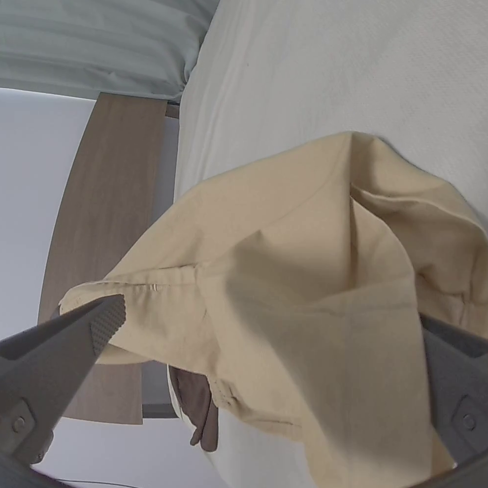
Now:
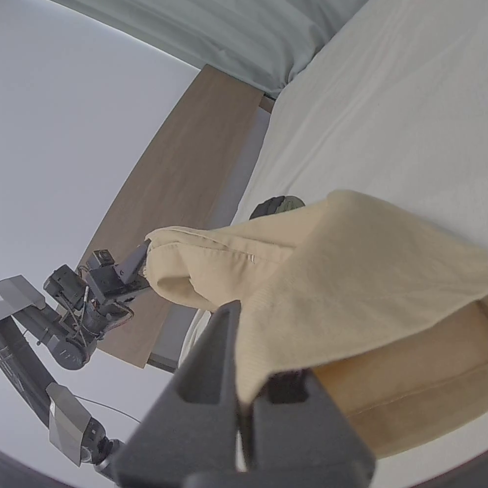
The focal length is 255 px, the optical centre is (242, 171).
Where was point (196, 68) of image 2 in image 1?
[91, 100]
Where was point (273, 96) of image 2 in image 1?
[176, 101]
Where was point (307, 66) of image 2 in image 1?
[197, 59]
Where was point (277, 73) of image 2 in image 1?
[172, 76]
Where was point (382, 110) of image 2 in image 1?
[252, 65]
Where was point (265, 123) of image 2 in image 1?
[176, 130]
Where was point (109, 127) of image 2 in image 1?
[21, 190]
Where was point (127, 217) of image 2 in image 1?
[64, 277]
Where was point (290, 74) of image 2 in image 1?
[185, 73]
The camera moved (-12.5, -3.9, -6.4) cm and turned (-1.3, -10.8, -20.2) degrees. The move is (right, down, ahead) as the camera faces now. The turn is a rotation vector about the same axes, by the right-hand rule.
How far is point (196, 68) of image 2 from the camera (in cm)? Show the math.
Same point in image 1: (91, 100)
Lens distortion: too large to triangulate
Depth by eye ≈ 147.5 cm
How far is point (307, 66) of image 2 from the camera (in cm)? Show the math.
Same point in image 1: (197, 59)
Lens distortion: too large to triangulate
Depth by eye ≈ 123.7 cm
